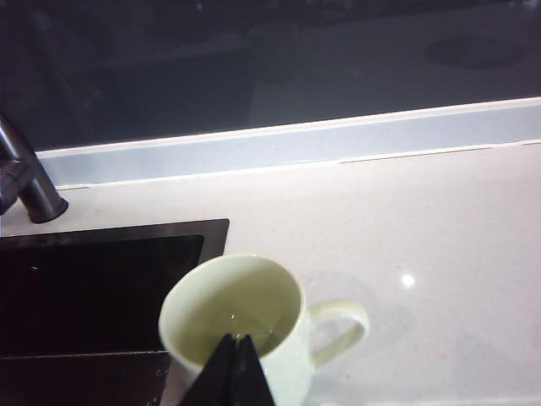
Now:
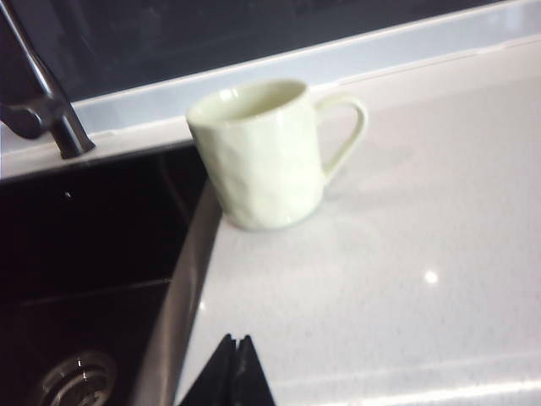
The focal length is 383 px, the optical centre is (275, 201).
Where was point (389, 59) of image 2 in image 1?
[396, 144]
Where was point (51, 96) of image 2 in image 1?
[17, 160]
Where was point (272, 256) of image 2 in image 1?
out of view
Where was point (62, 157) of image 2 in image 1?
[31, 220]
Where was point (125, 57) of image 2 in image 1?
[106, 111]
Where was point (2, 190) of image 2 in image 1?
out of view
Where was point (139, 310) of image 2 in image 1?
[109, 385]
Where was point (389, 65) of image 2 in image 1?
[395, 150]
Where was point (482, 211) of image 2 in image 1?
out of view
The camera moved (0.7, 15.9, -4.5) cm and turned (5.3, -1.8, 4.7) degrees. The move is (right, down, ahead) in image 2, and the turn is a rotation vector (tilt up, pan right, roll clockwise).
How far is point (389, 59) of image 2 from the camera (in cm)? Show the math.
Match in image 1: (396, 144)
Lens distortion: small
Corrected for the turn = (396, 144) rotated by (-5.3, 1.8, -4.7) degrees = (404, 169)
Shift in y = 169 − 59 = 110 px
Pixels from centre = 169 − 201 = -32 px
Depth = (focal length × move down − pixels from centre × move ahead) ÷ shift = (383 × 15.9 − (-32) × (-4.5)) ÷ 110 = (6089.7 − 144) ÷ 110 = 5945.7 ÷ 110 = 54.1 cm
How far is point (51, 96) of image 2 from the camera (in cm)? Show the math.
Match in image 1: (17, 160)
Lens distortion: small
Corrected for the turn = (17, 160) rotated by (-5.3, 1.8, -4.7) degrees = (34, 216)
Shift in y = 216 − 96 = 120 px
Pixels from centre = 216 − 201 = 15 px
Depth = (focal length × move down − pixels from centre × move ahead) ÷ shift = (383 × 15.9 − 15 × (-4.5)) ÷ 120 = (6089.7 − (-67.5)) ÷ 120 = 6157.2 ÷ 120 = 51.3 cm
